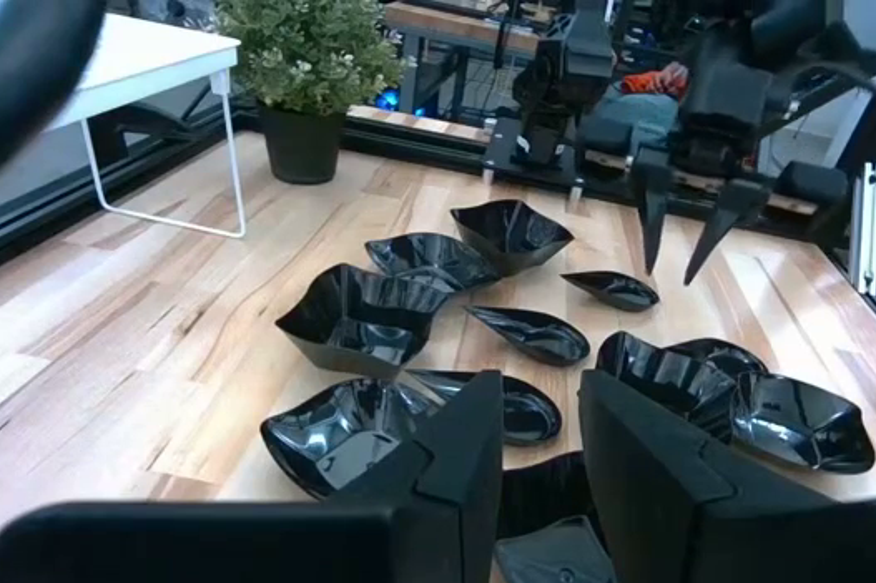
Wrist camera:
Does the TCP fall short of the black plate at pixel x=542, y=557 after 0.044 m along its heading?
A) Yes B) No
A
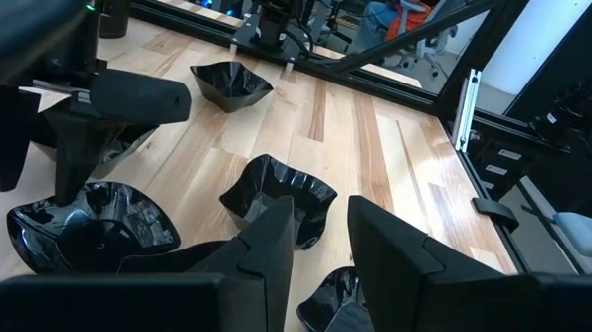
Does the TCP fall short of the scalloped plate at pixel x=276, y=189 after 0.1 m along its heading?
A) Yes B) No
A
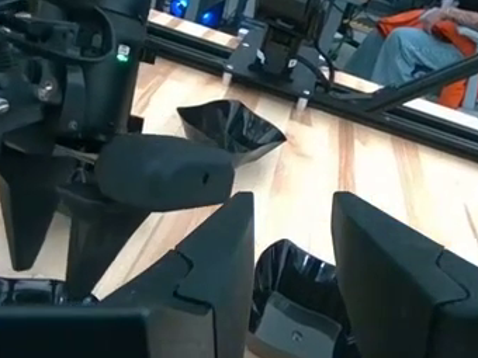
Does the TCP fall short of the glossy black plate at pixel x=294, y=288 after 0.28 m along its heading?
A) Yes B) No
B
